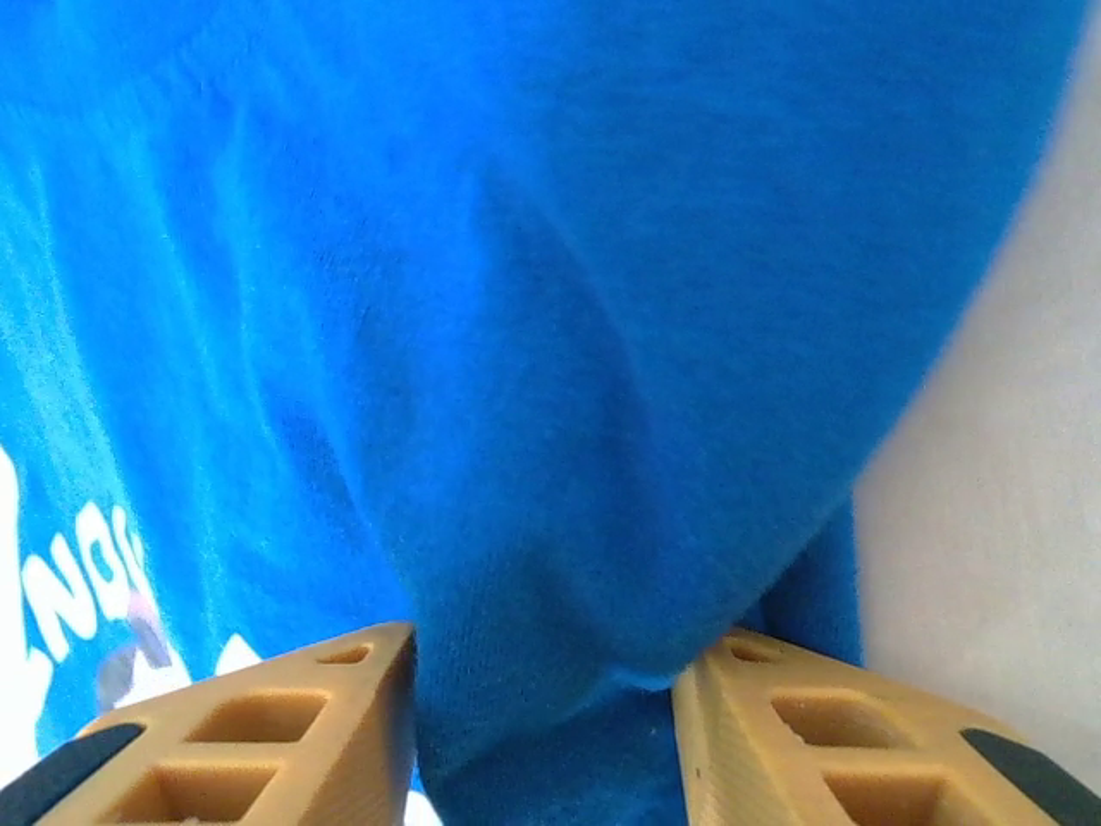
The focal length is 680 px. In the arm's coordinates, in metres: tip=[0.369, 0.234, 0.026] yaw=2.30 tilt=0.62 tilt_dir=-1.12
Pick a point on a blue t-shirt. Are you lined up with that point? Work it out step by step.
Blue t-shirt: at (506, 326)
Spot straight below the gripper: (551, 653)
Offset right in the image ≈ -0.005 m
Offset up in the image ≈ 0.045 m
Image right, in the arm's axes = (cos(yaw), sin(yaw)) = (cos(2.30), sin(2.30)) = (-0.666, 0.746)
Image up, in the arm's axes = (-sin(yaw), cos(yaw)) = (-0.746, -0.666)
Move = offset right × image right + offset up × image up = -0.005 × (-0.666, 0.746) + 0.045 × (-0.746, -0.666) = (-0.030, -0.034) m
New position = tip + move = (0.369, 0.234) + (-0.030, -0.034) = (0.339, 0.200) m
Distance to move = √((-0.030)² + (-0.034)²) = 0.045 m
Lined up (within 0.02 m)? 0.045 ≥ 0.02, so no
